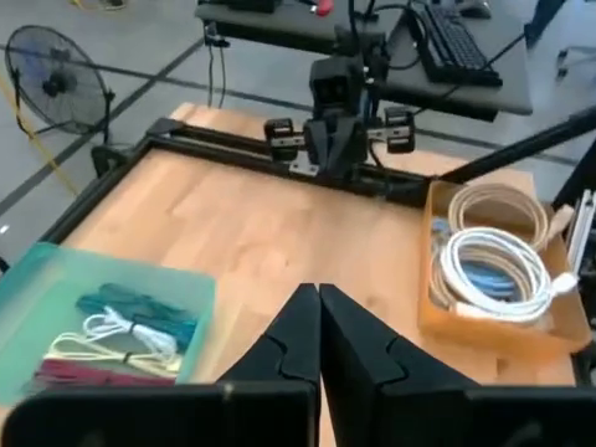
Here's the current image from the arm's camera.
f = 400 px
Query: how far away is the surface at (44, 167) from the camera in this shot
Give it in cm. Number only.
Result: 209.0
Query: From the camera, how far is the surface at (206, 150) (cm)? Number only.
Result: 77.2
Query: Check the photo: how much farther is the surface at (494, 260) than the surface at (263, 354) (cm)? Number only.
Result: 48.8
